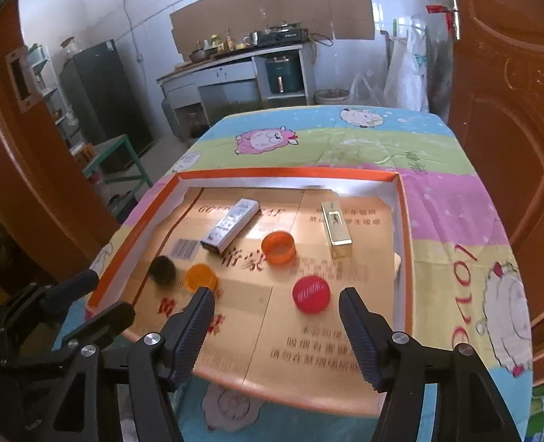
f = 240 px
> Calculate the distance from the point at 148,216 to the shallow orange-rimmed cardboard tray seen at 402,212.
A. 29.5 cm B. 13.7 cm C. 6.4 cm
A
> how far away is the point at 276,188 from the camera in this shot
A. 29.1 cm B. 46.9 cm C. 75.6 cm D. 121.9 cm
A
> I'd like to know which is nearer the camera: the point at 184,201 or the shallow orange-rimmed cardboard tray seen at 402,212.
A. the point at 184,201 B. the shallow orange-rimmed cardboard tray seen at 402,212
B
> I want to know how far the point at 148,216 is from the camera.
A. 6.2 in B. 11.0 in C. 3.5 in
B
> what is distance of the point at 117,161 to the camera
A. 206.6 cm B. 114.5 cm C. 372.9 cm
A
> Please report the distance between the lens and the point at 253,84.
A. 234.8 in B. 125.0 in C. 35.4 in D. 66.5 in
D
